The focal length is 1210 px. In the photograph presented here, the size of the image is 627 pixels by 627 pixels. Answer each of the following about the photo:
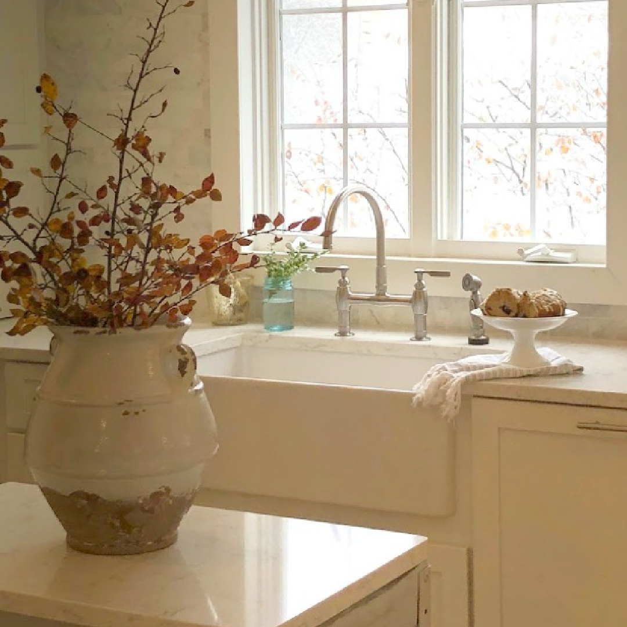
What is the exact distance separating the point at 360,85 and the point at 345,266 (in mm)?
564

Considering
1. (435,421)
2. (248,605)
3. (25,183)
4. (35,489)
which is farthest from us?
(25,183)

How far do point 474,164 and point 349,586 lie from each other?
2254 millimetres

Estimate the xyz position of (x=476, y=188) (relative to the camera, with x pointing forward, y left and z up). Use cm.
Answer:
(346, -47, 36)

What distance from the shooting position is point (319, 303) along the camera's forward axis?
3.64m

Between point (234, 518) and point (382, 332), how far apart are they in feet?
6.11

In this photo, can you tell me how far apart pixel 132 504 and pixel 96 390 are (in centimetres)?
14

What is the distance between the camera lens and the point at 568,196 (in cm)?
333

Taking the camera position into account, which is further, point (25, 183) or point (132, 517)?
point (25, 183)

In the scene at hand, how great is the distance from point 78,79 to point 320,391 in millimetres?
1596

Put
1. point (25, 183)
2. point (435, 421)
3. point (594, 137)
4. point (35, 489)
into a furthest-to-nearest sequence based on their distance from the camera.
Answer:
point (25, 183) > point (594, 137) > point (435, 421) > point (35, 489)

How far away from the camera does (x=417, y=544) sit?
1.53 meters

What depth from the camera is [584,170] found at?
330cm

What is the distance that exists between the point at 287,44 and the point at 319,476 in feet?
4.84

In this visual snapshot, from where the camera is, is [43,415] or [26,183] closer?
[43,415]

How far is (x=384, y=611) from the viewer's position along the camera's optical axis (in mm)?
1449

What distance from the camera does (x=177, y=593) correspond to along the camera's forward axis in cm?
136

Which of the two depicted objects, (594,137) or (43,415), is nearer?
(43,415)

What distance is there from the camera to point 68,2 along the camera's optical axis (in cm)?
388

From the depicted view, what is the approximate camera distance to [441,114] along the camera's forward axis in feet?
11.3

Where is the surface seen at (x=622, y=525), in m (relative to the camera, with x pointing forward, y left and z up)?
(2.59, -0.66, -0.45)

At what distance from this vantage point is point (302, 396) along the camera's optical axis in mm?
2906

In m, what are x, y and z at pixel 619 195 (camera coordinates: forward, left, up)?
(3.12, -0.79, 0.31)
